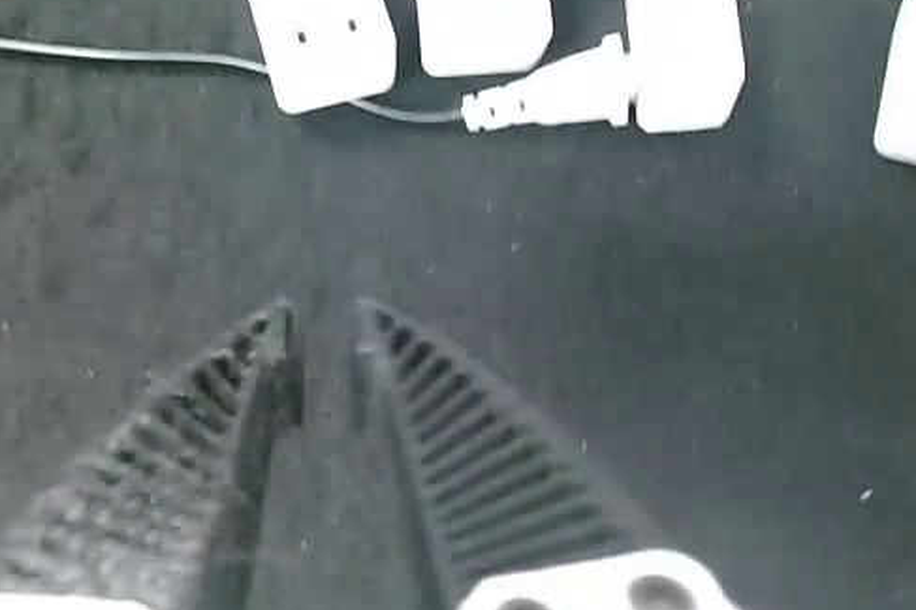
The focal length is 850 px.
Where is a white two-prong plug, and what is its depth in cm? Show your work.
Pixel: (553, 110)
Endpoints: (502, 129), (633, 72)
Span in the image = sqrt((633 - 502)**2 + (129 - 72)**2) = 143 px
Actual span ~ 3.3 cm
Distance from the camera = focal length * actual span / span in the image = 850 * 3.3 / 143 = 19.6 cm
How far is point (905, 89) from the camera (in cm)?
19.5
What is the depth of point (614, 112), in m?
0.195
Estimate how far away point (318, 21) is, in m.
0.191
